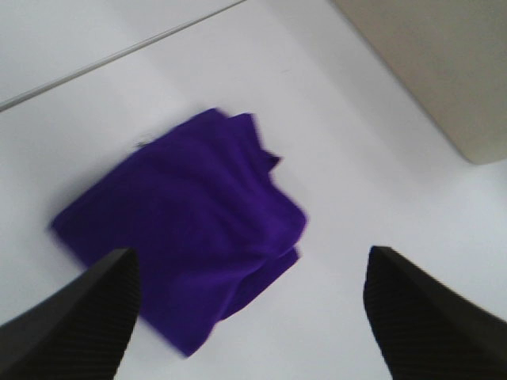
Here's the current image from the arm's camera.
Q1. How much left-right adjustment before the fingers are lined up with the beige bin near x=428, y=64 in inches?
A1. 8.0 in right

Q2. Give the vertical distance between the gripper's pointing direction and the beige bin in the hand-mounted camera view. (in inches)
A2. 1.1 in up

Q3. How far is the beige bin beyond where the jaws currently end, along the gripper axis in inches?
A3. about 14.0 in

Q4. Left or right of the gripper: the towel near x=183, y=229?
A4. left

